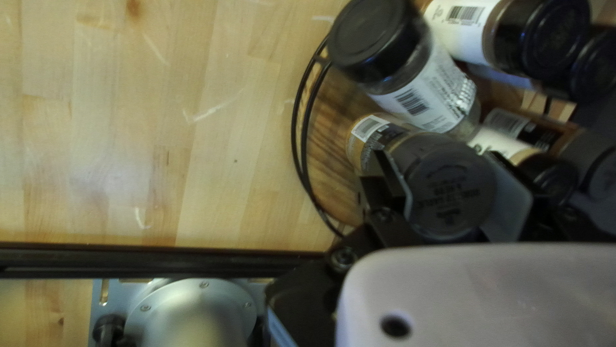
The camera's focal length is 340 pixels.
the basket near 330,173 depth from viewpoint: 29.8 centimeters
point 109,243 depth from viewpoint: 29.4 centimeters
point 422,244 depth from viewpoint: 10.0 centimeters
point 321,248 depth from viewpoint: 37.1 centimeters
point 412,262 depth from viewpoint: 7.6 centimeters
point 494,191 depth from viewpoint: 13.8 centimeters
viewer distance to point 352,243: 10.8 centimeters
